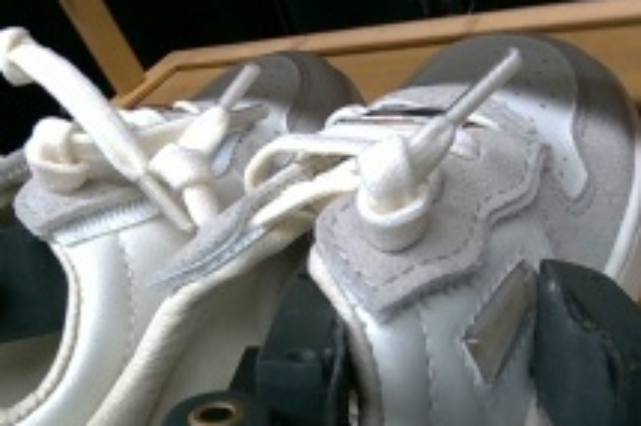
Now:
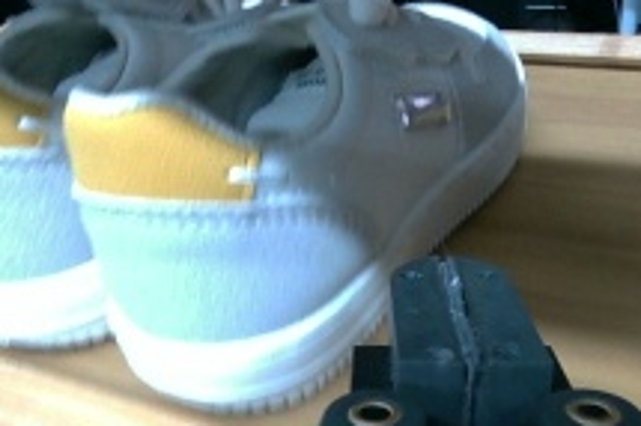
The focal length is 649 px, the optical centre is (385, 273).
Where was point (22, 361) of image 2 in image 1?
hidden
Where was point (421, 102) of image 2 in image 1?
moved
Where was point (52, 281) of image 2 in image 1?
hidden
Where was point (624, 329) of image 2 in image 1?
out of view
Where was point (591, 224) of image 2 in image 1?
out of view
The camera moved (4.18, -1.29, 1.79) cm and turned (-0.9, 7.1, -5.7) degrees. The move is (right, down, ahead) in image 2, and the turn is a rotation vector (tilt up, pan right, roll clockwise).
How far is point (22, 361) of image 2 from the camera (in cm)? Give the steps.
In image 1: hidden, so can't triangulate
Depth ~ 15.8 cm
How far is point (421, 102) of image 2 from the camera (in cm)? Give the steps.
In image 1: it moved, so can't triangulate
Depth ~ 14.8 cm
